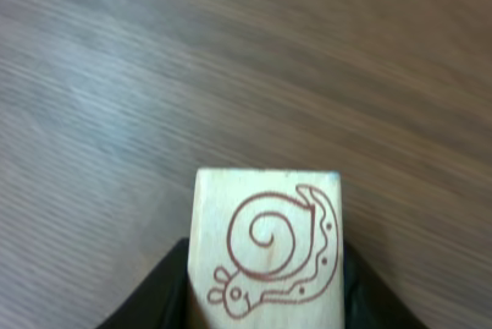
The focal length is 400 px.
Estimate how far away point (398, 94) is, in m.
0.133
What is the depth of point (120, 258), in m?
0.121
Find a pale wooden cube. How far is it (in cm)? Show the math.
Location: (264, 262)
Opposite edges: (189, 250), (342, 251)
Size in pixels = sqrt((342 - 189)^2 + (251 - 250)^2) = 153 px
Real size ≈ 3.0 cm
Depth = focal length * real size / size in pixels = 400 * 3.0 / 153 = 7.8 cm
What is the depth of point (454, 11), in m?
0.141
